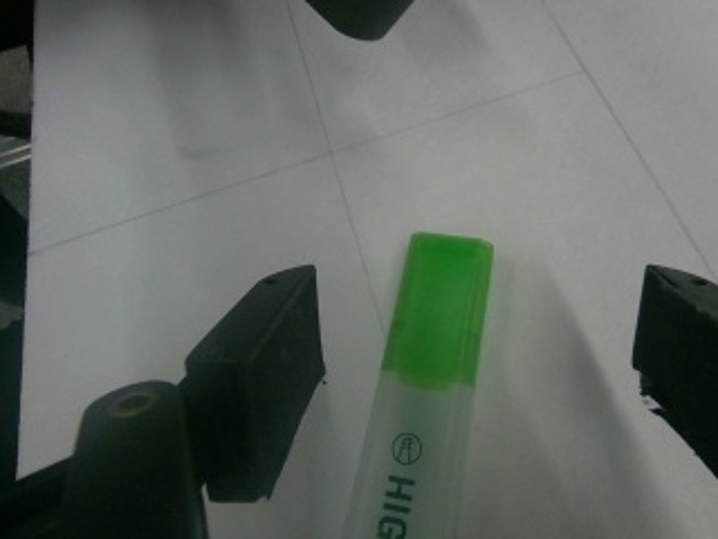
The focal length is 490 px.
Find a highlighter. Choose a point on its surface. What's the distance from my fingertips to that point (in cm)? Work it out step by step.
Where the fingertips would meet: at (473, 297), depth ≈ 11.2 cm
Highlighter: at (438, 337), depth ≈ 12.1 cm
Ahead = object depth - fingertip depth = 12.1 - 11.2 = 0.9 cm
Right of the fingertips ≈ -0.8 cm
Down from the fingertips ≈ 1.1 cm
Distance = √(ahead² + right² + down²) = √(0.9² + (-0.8)² + 1.1²) = 1.6 cm
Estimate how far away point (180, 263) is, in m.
0.153
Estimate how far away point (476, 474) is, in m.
0.121
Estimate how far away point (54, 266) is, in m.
0.157
